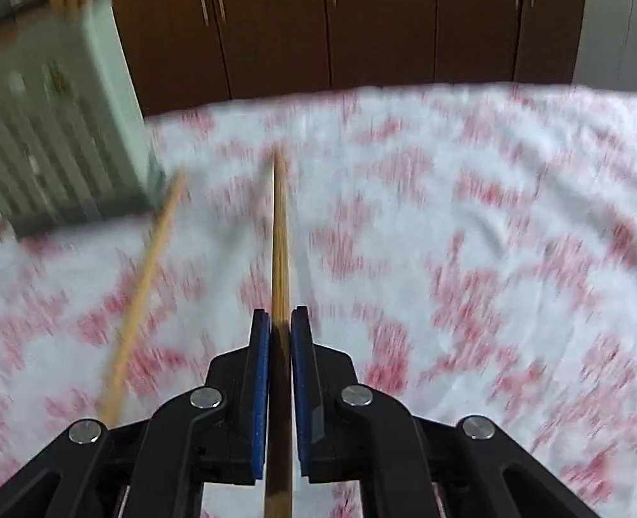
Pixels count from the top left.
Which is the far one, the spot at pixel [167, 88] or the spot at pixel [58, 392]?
The spot at pixel [167, 88].
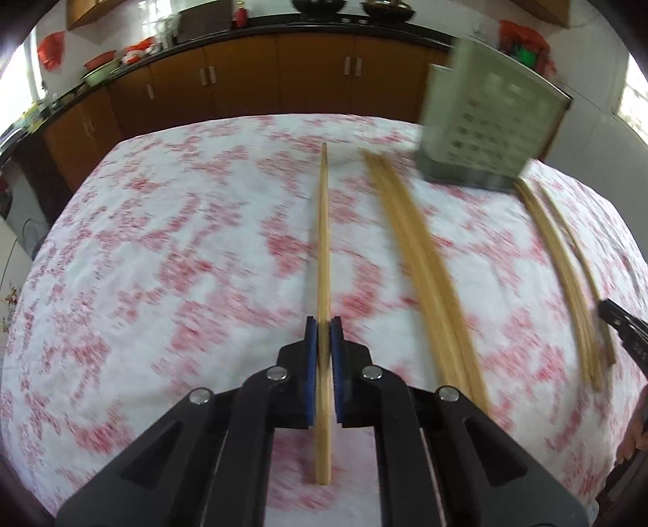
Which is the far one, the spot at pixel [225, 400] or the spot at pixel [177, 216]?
The spot at pixel [177, 216].
